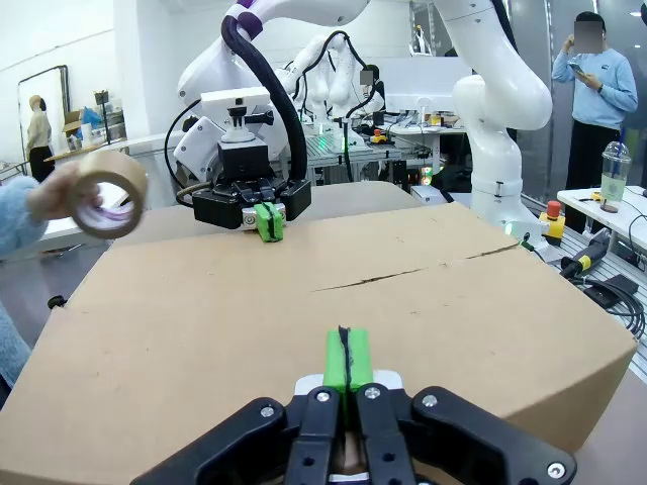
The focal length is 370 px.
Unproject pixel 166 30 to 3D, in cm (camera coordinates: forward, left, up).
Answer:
(331.6, 172.8, 240.9)

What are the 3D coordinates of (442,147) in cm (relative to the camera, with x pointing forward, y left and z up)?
(255.7, -89.9, 74.6)

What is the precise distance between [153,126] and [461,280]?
3.645 m

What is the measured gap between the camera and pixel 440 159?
8.394ft

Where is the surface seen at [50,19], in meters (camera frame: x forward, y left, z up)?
(3.517, 4.020, 3.369)

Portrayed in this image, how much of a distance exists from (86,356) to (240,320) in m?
0.094

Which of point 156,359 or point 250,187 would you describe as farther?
point 250,187

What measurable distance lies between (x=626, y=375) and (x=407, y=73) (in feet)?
7.675

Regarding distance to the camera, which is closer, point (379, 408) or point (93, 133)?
point (379, 408)

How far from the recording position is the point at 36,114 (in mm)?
3160

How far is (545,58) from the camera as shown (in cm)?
272.9

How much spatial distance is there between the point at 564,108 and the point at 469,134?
3008 mm

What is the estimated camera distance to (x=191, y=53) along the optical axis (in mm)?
3934

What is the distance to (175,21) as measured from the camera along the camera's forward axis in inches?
145.51

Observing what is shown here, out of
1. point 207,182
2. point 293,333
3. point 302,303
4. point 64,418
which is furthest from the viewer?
point 207,182

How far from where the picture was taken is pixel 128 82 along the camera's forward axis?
2888mm

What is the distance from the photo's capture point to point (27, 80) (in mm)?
3814

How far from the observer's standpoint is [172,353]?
173 millimetres

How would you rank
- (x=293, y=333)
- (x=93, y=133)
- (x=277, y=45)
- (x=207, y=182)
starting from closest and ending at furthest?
(x=293, y=333), (x=207, y=182), (x=93, y=133), (x=277, y=45)

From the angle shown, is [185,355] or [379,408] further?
[185,355]

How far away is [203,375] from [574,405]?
0.189 meters

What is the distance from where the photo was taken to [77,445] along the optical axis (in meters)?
0.115

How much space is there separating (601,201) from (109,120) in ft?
15.333
